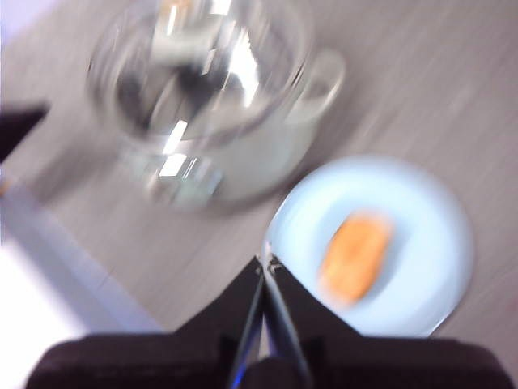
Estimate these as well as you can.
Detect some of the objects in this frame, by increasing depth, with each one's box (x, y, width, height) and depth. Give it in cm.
orange food piece: [321, 213, 72, 89]; 34.4 cm
light blue plate: [266, 156, 206, 180]; 37.5 cm

